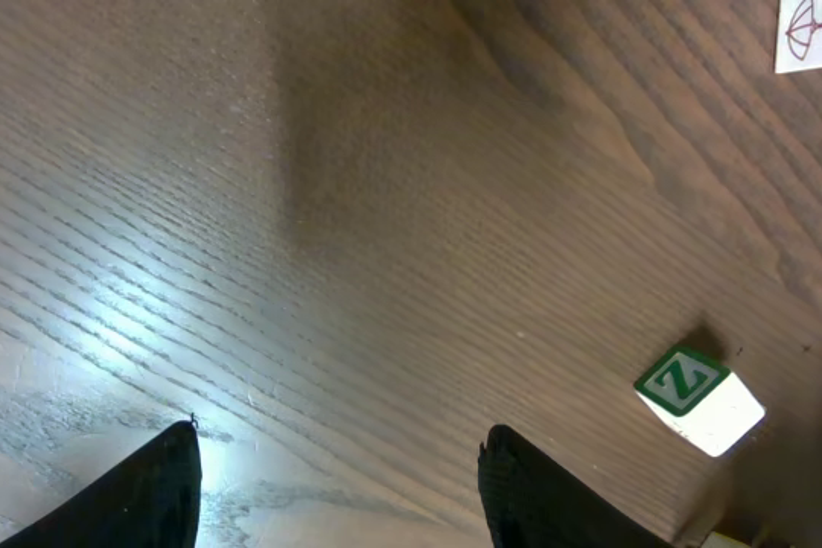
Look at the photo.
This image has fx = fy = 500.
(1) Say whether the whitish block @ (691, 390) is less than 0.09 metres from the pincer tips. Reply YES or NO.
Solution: NO
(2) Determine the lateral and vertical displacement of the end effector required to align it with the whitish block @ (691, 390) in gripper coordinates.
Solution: 0.152 metres right, then 0.066 metres down
